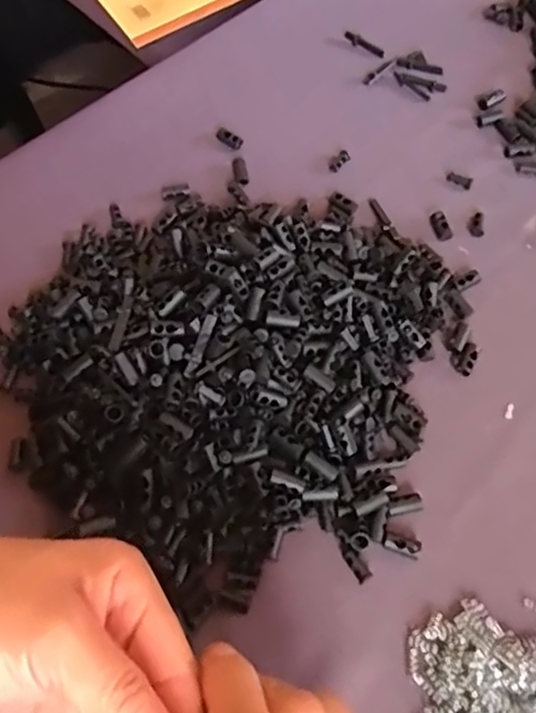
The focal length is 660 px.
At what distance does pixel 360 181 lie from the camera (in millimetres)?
435

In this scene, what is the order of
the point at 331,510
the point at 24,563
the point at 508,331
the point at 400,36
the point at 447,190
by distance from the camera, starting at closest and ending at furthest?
1. the point at 24,563
2. the point at 331,510
3. the point at 508,331
4. the point at 447,190
5. the point at 400,36

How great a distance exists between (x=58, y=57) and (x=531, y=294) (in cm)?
60.0

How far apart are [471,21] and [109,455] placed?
433 mm

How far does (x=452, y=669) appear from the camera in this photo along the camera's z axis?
32.2 centimetres

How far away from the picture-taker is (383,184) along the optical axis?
0.436 m

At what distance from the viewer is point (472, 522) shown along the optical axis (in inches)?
13.92

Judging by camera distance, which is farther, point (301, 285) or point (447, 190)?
point (447, 190)

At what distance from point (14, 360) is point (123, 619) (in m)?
0.183

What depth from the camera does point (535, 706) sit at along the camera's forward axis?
312 mm

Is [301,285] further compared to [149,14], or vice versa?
[149,14]

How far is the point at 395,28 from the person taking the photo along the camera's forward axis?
49.6 centimetres

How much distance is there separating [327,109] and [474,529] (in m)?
0.292

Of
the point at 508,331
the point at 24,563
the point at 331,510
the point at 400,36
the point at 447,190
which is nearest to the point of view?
the point at 24,563

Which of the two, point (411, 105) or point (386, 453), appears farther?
point (411, 105)

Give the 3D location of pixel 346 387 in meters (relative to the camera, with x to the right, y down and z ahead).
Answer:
(0.040, 0.015, 0.348)

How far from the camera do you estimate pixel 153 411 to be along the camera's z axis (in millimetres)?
337

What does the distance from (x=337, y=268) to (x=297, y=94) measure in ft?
0.536

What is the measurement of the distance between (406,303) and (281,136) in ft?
0.512

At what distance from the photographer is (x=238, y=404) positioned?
34.3 centimetres

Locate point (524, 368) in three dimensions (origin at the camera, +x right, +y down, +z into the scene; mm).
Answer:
(147, 6, 389)

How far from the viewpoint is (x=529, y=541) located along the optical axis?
1.157 feet

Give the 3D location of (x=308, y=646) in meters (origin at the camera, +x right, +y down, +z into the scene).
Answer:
(0.018, 0.133, 0.323)
